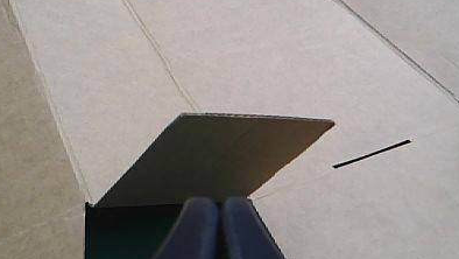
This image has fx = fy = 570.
- the box near (x=224, y=33) forward distance from tips along the gripper's axis: 13.5 in
- L/R offset from the fingertips to the box near (x=224, y=33): 0.3 in right
